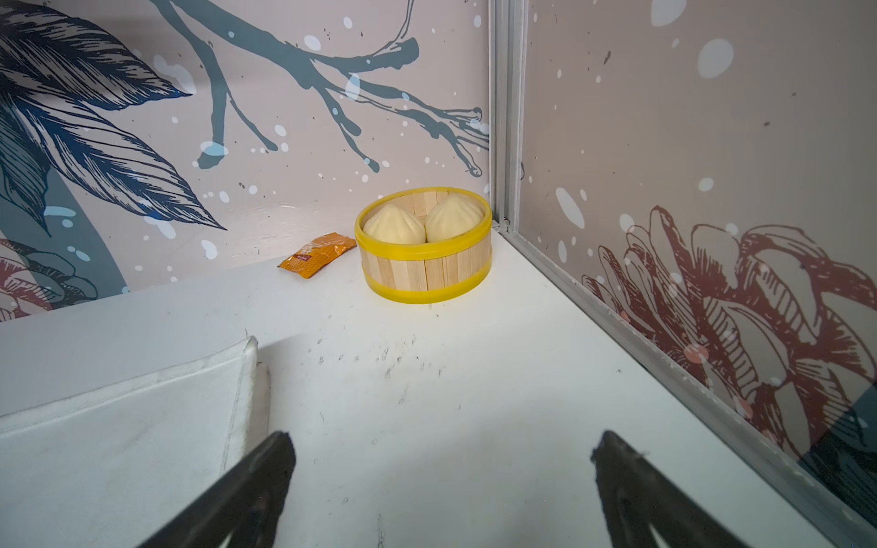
Based on the image, is the yellow-rimmed bamboo steamer more than 7.5 centimeters across? Write 1 for yes and 0 for no. -> 1
Which 3D move takes the yellow-rimmed bamboo steamer at (421,272) to the orange snack packet at (327,248), stated as camera left/right, up/down and forward/back distances? In centimeters, please. -> 14.0 centimeters left, 3.2 centimeters up and 11.3 centimeters forward
